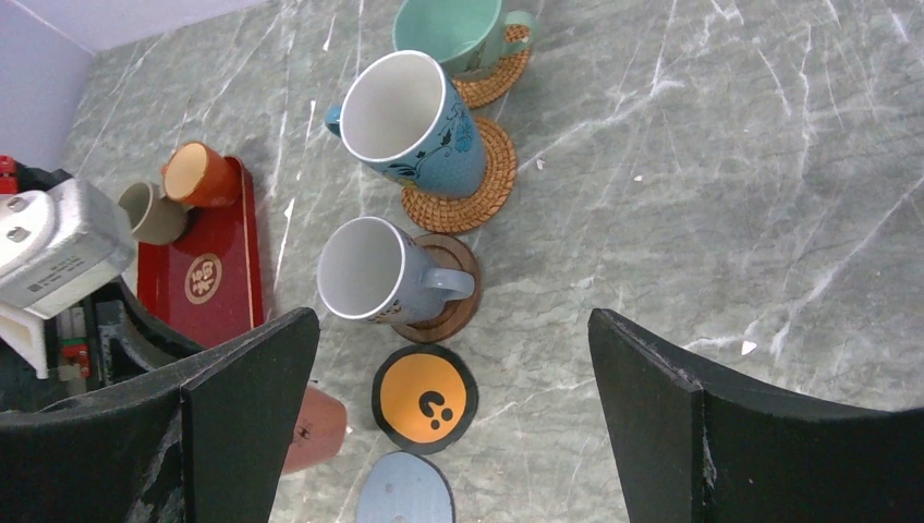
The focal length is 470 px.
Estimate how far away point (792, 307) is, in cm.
28.3
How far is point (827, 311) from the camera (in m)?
0.28
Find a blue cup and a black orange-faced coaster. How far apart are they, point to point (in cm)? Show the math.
Blue cup: pixel (402, 124), depth ~ 35.3 cm
Black orange-faced coaster: pixel (425, 391), depth ~ 36.4 cm
Difference across the image ~ 20.3 cm
Depth difference = 36.4 - 35.3 = 1.1 cm
Total distance = sqrt(difference across the image**2 + depth difference**2) = sqrt(20.3**2 + 1.1**2) = 20.3 cm
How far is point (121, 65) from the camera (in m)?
0.71
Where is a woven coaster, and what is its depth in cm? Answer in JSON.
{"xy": [450, 217], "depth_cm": 39.2}
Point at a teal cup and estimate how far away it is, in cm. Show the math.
Position in the image: (453, 29)
Opposite edges: (393, 40), (533, 40)
Span in the image = 533 - 393 = 140 px
Real span ~ 11.3 cm
Distance = focal length * real span / span in the image = 470 * 11.3 / 140 = 37.9 cm
